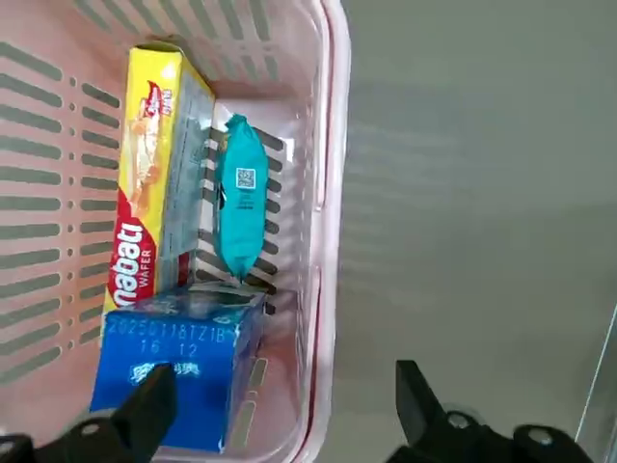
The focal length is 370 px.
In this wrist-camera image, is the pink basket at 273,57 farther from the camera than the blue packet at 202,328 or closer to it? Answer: Farther
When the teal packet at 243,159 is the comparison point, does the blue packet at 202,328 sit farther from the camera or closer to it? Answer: Closer
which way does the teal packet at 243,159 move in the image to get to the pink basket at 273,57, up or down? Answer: Up
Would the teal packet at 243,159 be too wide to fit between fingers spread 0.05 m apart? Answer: No
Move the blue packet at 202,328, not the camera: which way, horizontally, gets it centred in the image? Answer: Right
